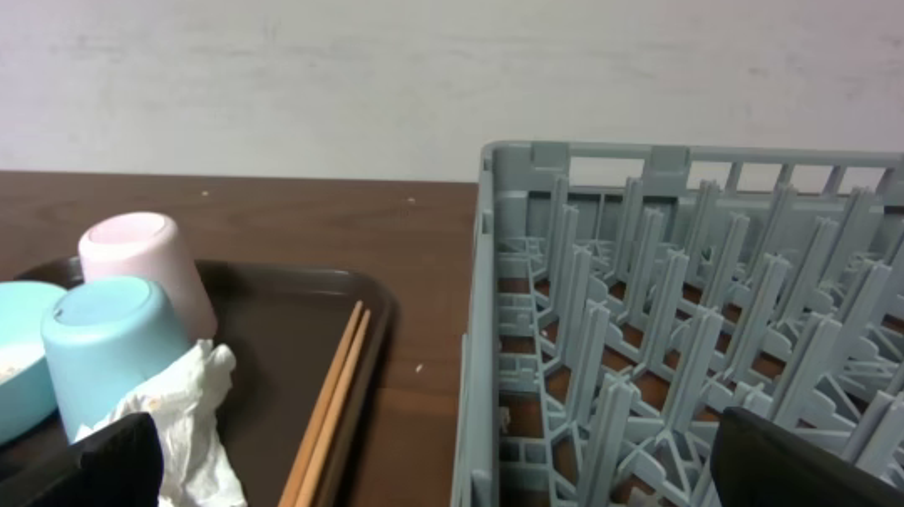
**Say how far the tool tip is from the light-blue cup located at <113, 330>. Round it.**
Looks like 8 inches.

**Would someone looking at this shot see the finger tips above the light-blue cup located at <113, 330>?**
No.

